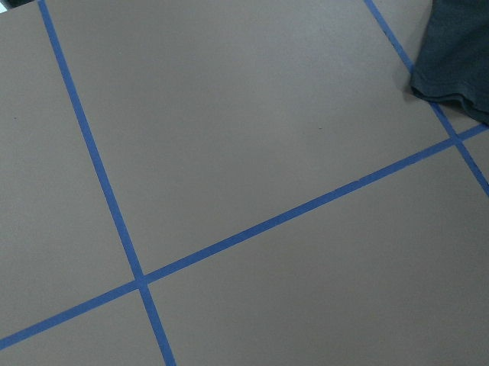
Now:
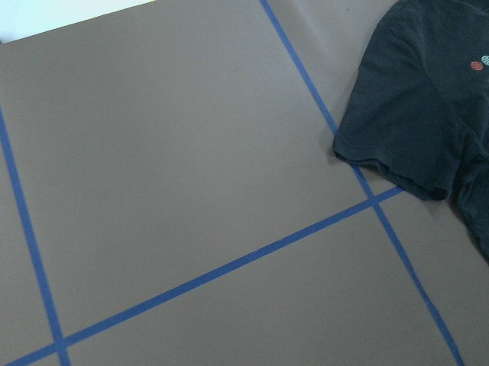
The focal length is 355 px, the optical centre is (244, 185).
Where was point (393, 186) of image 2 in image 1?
[478, 123]
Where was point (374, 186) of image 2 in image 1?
[457, 124]
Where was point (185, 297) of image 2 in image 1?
[261, 237]
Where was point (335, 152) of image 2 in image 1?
[413, 88]
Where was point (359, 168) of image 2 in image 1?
[439, 106]
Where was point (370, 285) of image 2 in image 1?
[455, 226]
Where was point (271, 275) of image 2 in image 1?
[349, 216]
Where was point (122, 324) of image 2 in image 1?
[200, 263]
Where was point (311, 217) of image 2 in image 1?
[389, 157]
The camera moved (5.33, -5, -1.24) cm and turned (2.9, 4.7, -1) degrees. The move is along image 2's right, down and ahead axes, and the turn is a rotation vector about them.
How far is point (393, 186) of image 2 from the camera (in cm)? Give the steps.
Match in image 1: (478, 123)
Lens distortion: small
Without the rotation = (478, 123) rotated by (-2.9, -4.7, 1) degrees = (438, 148)
Disparity in x = 438 - 393 = 45 px
Pixels from centre = 438 - 244 = 194 px
Depth = (focal length * move right - pixels from centre * move ahead) / disparity = (355 * 5.33 - 194 * (-1.24)) / 45 = (1892.15 - (-240.56)) / 45 = 2132.71 / 45 = 47.4 cm
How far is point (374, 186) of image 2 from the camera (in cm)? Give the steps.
Match in image 1: (457, 124)
Lens distortion: small
Without the rotation = (457, 124) rotated by (-2.9, -4.7, 1) degrees = (419, 148)
Disparity in x = 419 - 374 = 45 px
Pixels from centre = 419 - 244 = 175 px
Depth = (focal length * move right - pixels from centre * move ahead) / disparity = (355 * 5.33 - 175 * (-1.24)) / 45 = (1892.15 - (-217)) / 45 = 2109.15 / 45 = 46.9 cm
